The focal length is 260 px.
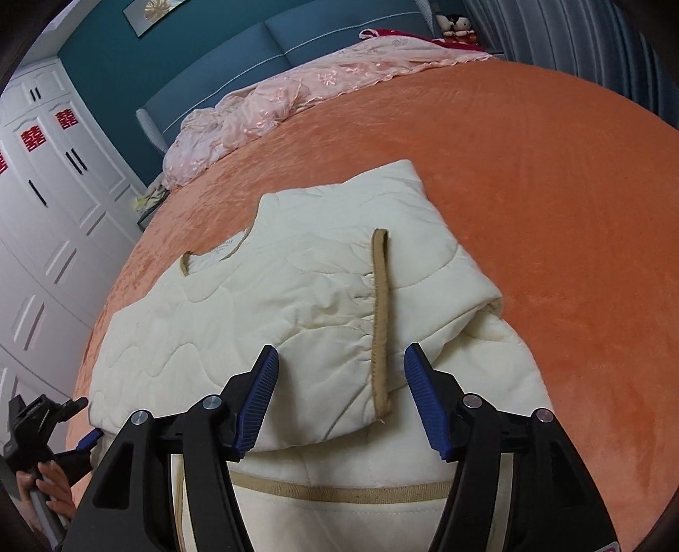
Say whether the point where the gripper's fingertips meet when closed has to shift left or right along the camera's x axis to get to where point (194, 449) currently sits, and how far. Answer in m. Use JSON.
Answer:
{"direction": "left", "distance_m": 0.040}

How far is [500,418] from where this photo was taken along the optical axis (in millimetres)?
63

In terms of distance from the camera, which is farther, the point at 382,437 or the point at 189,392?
the point at 189,392

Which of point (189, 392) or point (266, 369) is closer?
point (266, 369)

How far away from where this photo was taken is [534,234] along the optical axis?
16.9cm

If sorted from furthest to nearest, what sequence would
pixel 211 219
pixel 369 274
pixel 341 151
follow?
pixel 211 219 → pixel 341 151 → pixel 369 274

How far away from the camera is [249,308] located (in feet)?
0.545

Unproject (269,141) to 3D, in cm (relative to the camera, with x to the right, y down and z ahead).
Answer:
(-23.6, -47.4, 75.0)

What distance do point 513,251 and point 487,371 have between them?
110mm

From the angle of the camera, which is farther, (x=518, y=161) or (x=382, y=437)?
(x=518, y=161)

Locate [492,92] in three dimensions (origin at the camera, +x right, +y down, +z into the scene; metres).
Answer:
(0.344, -0.441, 0.401)

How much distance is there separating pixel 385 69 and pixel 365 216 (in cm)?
108.2

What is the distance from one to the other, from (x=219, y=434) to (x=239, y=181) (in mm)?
632

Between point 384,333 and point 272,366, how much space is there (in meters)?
0.054

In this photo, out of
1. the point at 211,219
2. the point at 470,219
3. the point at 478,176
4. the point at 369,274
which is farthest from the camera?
the point at 211,219

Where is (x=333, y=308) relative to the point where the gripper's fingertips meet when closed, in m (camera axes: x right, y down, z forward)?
(-0.005, -0.025, 0.009)

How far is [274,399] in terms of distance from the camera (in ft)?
0.400

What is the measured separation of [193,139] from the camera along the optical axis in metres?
0.968

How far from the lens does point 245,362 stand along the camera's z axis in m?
0.144

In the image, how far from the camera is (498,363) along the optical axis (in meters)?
0.110

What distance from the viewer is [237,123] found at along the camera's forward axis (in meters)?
0.908

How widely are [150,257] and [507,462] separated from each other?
0.779 metres

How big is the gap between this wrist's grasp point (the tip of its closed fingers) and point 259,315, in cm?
6.2

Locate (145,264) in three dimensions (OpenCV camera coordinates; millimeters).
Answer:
(-519, -57, 556)

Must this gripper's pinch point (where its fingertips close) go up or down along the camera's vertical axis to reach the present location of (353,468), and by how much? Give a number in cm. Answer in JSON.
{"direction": "down", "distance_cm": 5.4}

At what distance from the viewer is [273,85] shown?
0.899 metres

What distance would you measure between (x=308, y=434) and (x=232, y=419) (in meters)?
0.056
